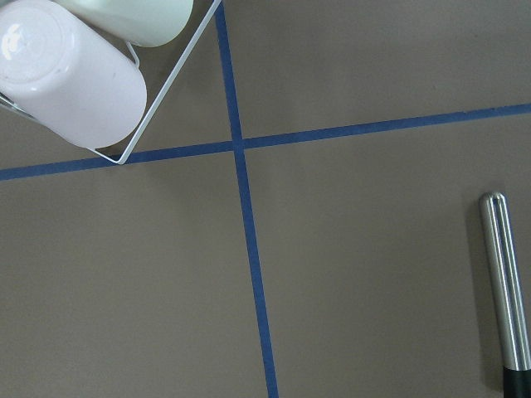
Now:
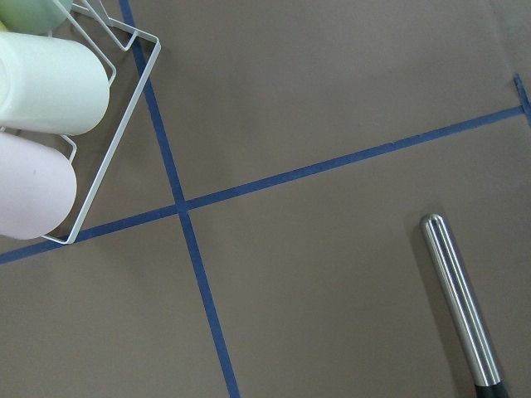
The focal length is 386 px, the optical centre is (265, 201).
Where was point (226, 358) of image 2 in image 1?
[261, 303]
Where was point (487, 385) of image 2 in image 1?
[517, 369]
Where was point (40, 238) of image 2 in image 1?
[92, 153]
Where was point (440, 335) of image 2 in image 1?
[478, 314]
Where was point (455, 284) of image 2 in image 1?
[504, 267]
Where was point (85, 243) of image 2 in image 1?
[135, 166]
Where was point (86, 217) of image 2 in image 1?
[140, 139]
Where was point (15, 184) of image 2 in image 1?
[95, 82]
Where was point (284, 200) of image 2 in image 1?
[344, 154]
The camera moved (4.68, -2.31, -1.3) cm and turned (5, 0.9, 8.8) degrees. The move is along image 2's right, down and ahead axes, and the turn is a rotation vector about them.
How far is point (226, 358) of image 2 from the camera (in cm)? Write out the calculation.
Match in image 1: (261, 303)
Lens distortion: small
Corrected for the turn = (261, 303) rotated by (-5, -0.9, -8.8) degrees = (273, 340)
Parallax in x = 273 - 226 = 47 px
Pixels from centre = 273 - 265 = 8 px
Depth = (focal length * move right - pixels from centre * move ahead) / parallax = (386 * 4.68 - 8 * (-1.3)) / 47 = (1806.48 - (-10.4)) / 47 = 1816.88 / 47 = 38.7 cm
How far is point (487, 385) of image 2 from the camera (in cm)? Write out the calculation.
Match in image 1: (517, 369)
Lens distortion: small
Corrected for the turn = (517, 369) rotated by (-5, -0.9, -8.8) degrees = (544, 366)
Parallax in x = 544 - 487 = 57 px
Pixels from centre = 544 - 265 = 279 px
Depth = (focal length * move right - pixels from centre * move ahead) / parallax = (386 * 4.68 - 279 * (-1.3)) / 57 = (1806.48 - (-362.7)) / 57 = 2169.18 / 57 = 38.1 cm
